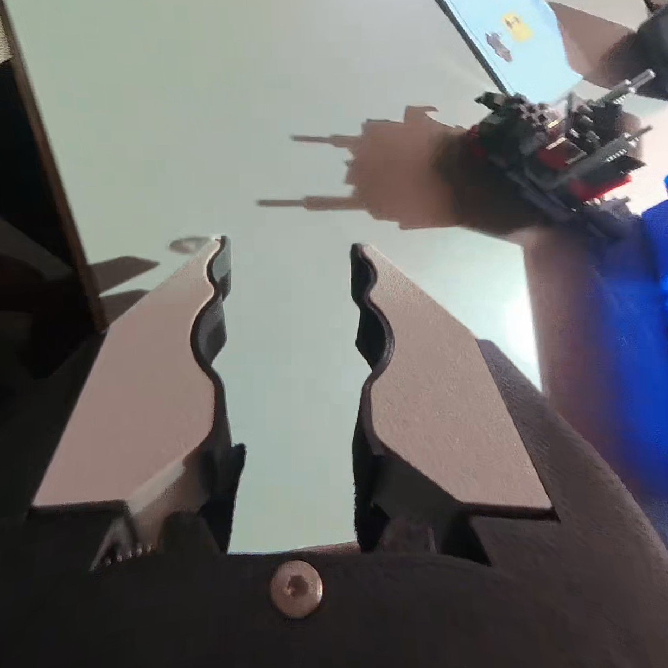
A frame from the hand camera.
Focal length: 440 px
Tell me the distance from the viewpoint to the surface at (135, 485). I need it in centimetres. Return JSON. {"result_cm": 6.5}
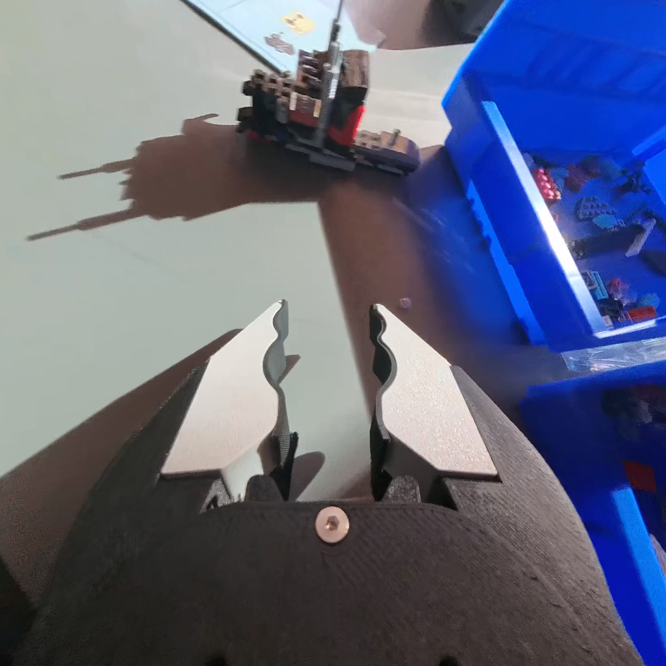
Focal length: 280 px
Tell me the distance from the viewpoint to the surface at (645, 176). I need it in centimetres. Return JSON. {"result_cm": 30.9}
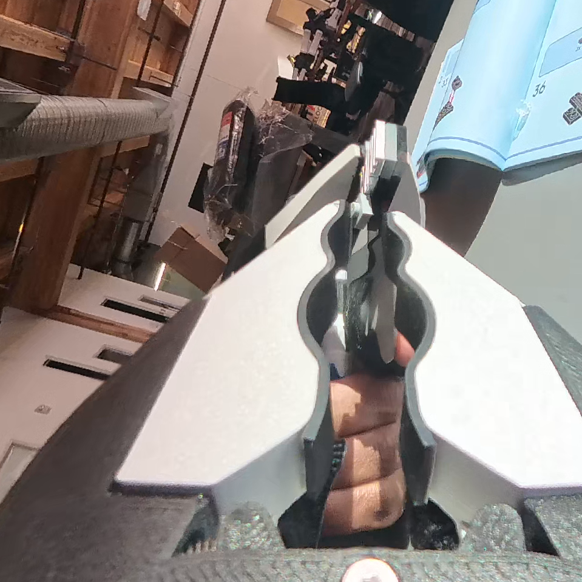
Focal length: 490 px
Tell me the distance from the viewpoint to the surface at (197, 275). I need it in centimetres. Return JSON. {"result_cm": 271.4}
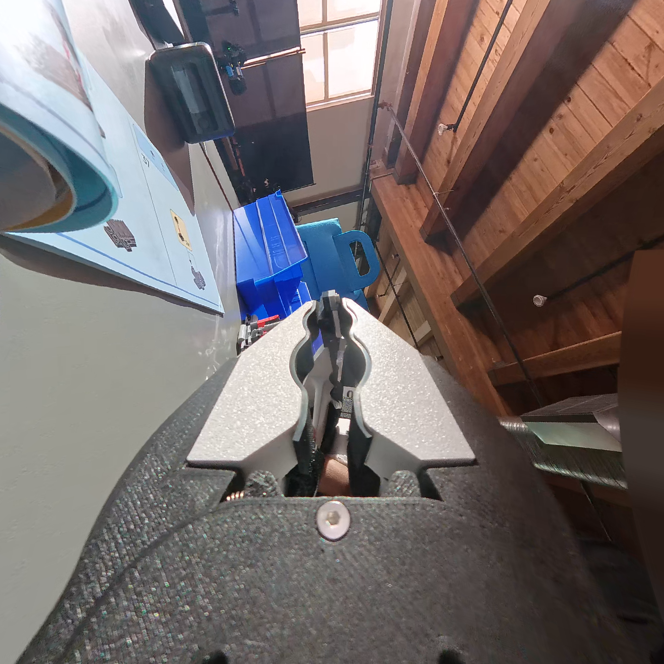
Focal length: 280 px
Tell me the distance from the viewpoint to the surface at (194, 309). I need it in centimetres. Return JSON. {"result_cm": 20.2}
